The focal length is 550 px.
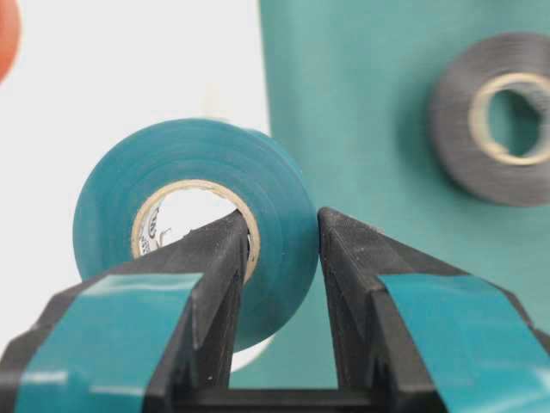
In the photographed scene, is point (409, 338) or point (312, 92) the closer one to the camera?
point (409, 338)

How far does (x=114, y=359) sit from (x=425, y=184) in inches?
7.54

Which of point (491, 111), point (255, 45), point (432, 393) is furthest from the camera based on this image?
point (491, 111)

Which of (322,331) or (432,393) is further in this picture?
(322,331)

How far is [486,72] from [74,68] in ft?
0.583

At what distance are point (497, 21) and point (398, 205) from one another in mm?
91

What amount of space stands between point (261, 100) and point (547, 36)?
0.117 meters

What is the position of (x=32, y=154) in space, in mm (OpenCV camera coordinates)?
(-111, -24, 248)

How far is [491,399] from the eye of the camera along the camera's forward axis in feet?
0.199

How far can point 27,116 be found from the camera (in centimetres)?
24.8

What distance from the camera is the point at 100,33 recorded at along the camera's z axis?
0.802ft

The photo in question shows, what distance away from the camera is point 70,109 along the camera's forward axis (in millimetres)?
246

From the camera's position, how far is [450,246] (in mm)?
237

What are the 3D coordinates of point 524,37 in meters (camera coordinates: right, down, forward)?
(0.099, -0.067, 0.218)

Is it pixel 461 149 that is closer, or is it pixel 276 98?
pixel 461 149

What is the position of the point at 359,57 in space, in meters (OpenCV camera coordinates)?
(0.037, -0.065, 0.240)

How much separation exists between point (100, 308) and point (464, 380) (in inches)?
1.94

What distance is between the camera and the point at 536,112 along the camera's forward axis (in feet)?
0.771

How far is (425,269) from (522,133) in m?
0.159

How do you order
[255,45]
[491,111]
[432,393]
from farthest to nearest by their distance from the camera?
[491,111]
[255,45]
[432,393]

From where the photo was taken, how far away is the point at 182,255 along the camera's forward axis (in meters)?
0.109

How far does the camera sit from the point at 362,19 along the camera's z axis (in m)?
0.240

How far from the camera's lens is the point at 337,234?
4.80 inches
